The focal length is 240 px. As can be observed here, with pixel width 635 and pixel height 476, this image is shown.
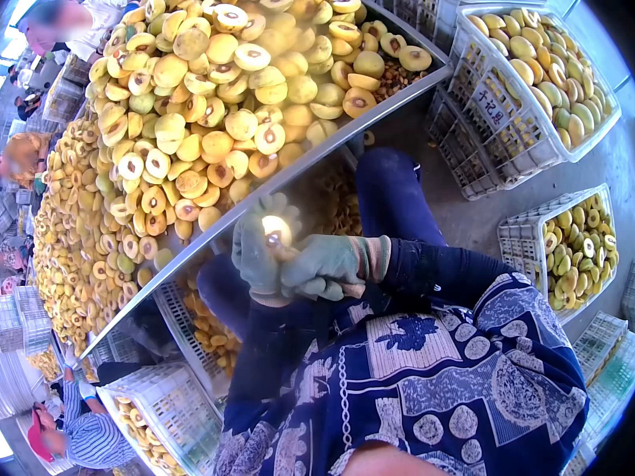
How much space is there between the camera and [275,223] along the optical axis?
1.065ft

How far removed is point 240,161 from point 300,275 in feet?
0.943

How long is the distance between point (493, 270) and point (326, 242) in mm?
220

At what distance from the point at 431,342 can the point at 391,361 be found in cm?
4.8

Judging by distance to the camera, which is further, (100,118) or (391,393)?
(100,118)

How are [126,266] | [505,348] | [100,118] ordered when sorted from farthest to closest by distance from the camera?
[126,266]
[100,118]
[505,348]

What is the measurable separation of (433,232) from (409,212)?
69mm

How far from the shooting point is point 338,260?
275mm

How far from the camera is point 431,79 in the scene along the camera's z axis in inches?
13.92

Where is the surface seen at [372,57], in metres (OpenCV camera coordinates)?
(0.117, -0.347, 0.369)

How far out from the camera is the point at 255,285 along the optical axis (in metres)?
0.305

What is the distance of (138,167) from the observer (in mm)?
403

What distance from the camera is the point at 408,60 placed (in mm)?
373

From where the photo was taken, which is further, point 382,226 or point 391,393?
point 382,226

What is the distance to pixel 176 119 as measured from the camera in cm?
34.8

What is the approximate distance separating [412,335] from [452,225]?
64.9 centimetres

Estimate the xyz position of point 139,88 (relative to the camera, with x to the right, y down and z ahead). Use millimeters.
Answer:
(-325, -284, 299)

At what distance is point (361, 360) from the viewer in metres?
0.249

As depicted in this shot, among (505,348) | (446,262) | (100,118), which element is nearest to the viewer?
(505,348)

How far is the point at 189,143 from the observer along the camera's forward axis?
0.399m

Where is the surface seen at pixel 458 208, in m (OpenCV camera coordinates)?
(0.502, -0.103, 0.758)

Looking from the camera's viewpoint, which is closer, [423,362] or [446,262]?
[423,362]

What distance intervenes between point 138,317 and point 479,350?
4.033 ft
